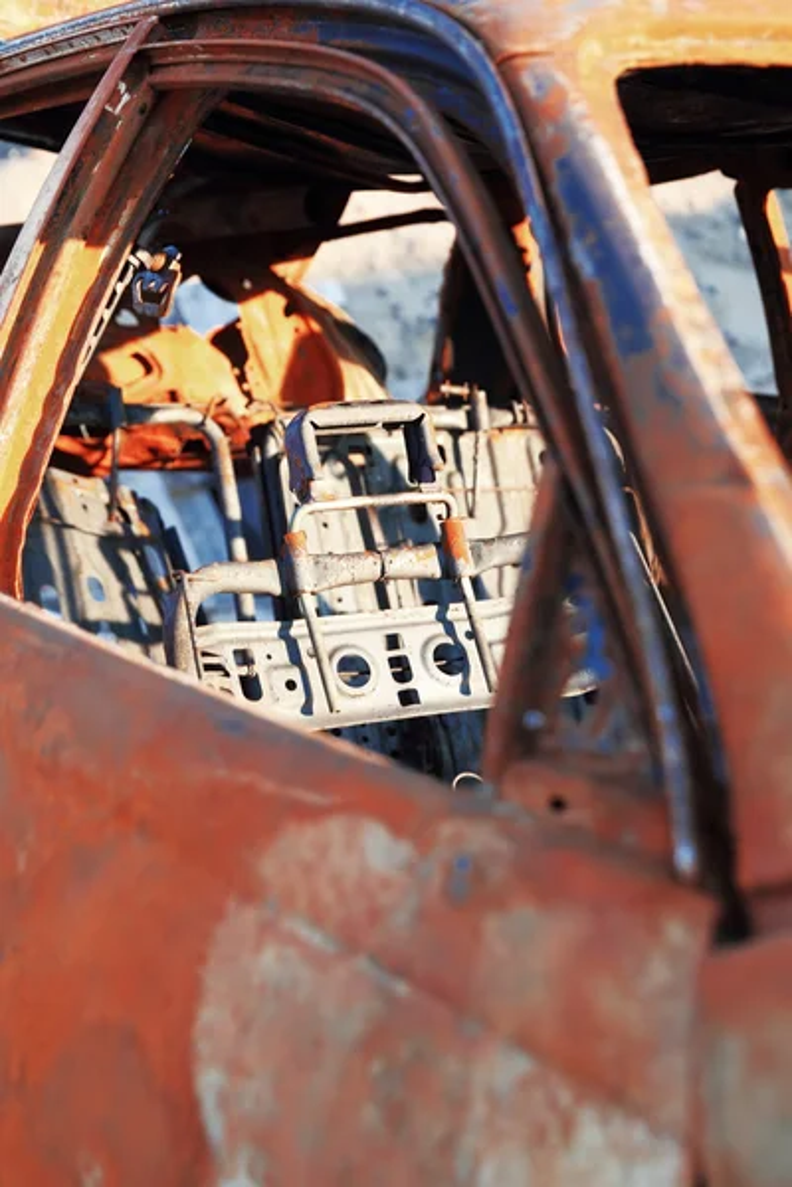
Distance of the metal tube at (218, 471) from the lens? Around 13.7 ft.
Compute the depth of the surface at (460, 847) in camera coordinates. Around 7.7 ft.
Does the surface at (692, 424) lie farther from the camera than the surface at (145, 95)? Nope.
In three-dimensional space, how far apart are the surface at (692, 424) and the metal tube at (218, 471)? Around 6.2 ft.
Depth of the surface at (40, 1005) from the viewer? Around 8.5 ft.
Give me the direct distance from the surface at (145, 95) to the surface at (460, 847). Around 4.2 ft.
